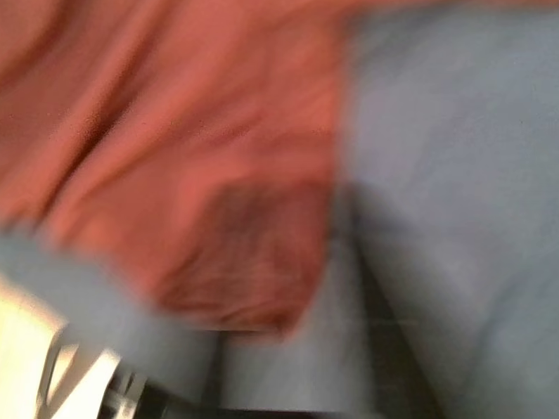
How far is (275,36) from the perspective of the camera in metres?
0.194

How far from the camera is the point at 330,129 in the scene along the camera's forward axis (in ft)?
0.663

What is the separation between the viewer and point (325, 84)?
0.651 feet

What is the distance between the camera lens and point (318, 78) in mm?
198

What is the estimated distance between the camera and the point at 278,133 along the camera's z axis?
203 mm

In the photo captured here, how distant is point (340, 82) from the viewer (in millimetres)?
199

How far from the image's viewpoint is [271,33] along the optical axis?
193 mm
